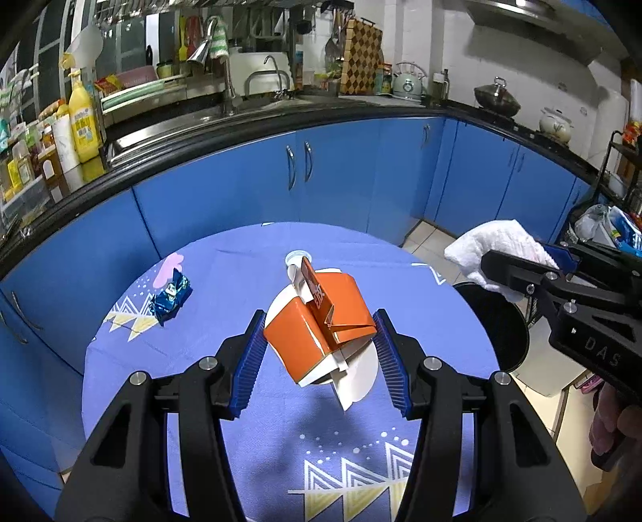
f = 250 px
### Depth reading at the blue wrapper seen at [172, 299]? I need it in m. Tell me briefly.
0.298 m from the camera.

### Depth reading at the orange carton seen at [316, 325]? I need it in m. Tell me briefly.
0.099 m from the camera.

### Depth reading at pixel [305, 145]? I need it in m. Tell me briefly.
0.556 m from the camera.

